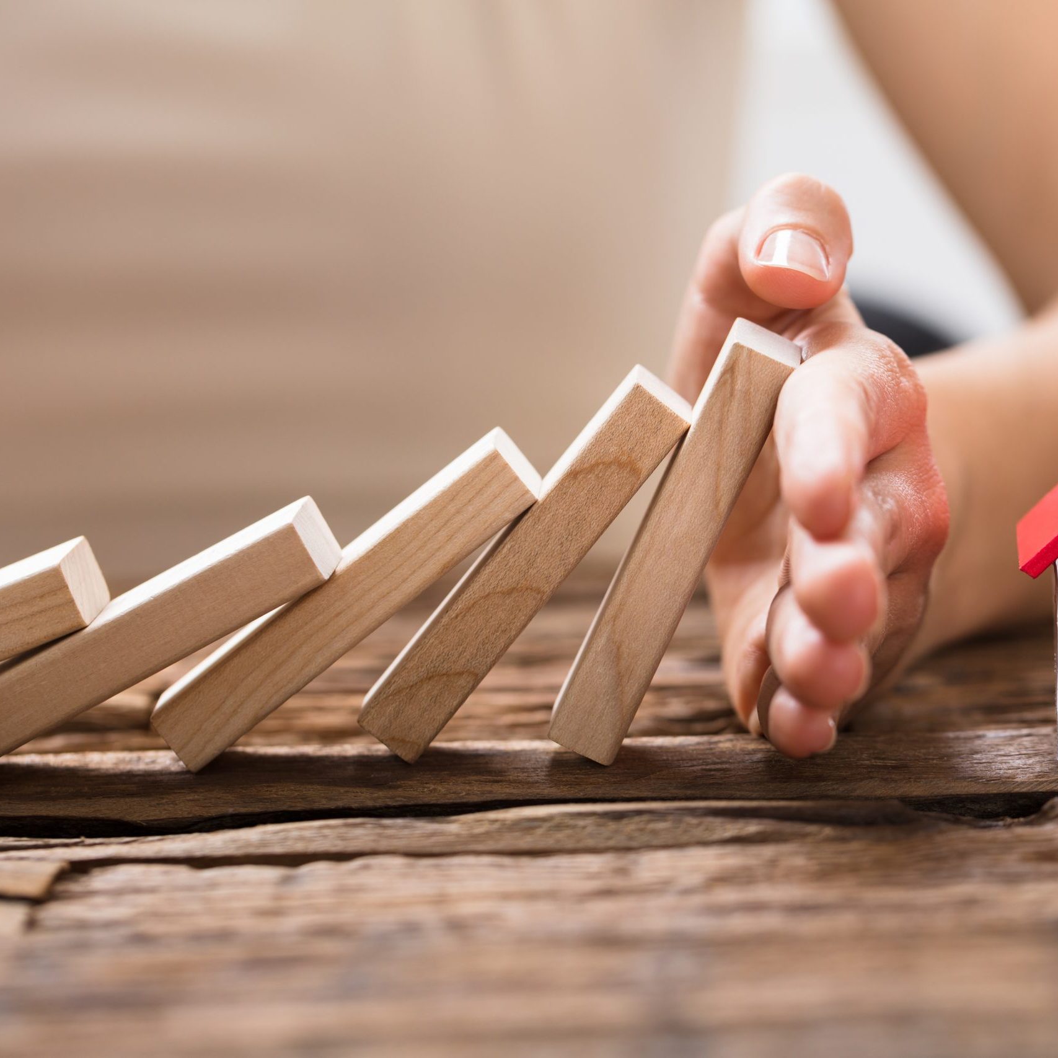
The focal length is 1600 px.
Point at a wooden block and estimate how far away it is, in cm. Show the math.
Location: (672, 543)
Edge pixels: (575, 750), (768, 332)
Apparent size = sqrt((768 - 575)**2 + (750 - 332)**2) = 460 px
Actual size ~ 7.2 cm
Depth = focal length * actual size / apparent size = 1600 * 7.2 / 460 = 25.0 cm
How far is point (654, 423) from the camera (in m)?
0.25
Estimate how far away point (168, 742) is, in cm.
25.6
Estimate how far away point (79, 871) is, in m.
0.23
